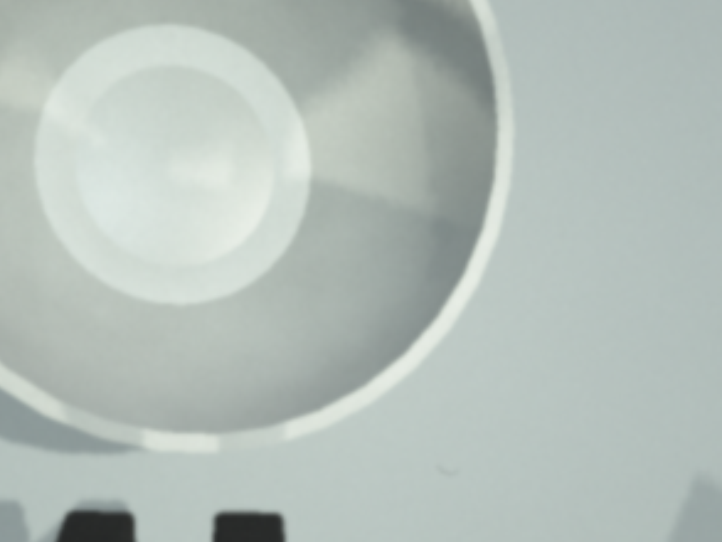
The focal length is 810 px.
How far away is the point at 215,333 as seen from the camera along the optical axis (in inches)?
6.52

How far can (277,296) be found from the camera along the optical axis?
0.172 metres

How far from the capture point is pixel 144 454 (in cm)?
16.8

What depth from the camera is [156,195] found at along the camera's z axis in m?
0.170

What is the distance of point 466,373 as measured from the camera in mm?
197
